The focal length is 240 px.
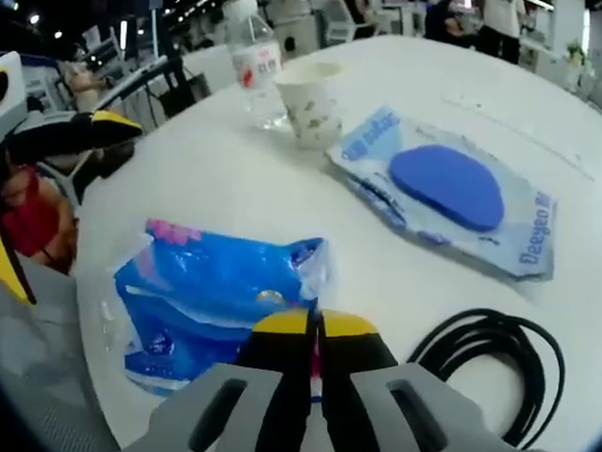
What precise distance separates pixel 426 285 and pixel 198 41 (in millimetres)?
5363

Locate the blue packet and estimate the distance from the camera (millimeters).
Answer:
(215, 294), 124 millimeters

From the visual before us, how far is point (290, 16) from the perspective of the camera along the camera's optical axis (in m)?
3.275

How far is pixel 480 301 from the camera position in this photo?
0.114 m

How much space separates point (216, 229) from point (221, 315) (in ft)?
0.320

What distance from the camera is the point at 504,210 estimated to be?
136 millimetres

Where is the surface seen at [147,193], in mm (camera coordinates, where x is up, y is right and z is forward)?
(40, -209, 269)

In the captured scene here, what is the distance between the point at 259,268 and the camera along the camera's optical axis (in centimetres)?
14.3

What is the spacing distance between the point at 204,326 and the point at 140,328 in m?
0.038

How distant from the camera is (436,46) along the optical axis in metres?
0.531

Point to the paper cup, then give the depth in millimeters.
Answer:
[311,101], 191 millimeters

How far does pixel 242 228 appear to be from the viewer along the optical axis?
0.194m

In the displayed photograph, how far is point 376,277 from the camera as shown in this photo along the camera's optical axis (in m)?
0.144

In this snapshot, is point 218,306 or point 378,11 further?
point 378,11

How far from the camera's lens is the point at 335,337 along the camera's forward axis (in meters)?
0.083

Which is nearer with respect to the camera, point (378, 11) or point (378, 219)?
point (378, 219)

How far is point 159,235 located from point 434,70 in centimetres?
54.6

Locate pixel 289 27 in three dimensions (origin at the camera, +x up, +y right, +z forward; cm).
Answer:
(389.3, -28.8, 343.0)

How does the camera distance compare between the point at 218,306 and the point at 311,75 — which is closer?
the point at 218,306
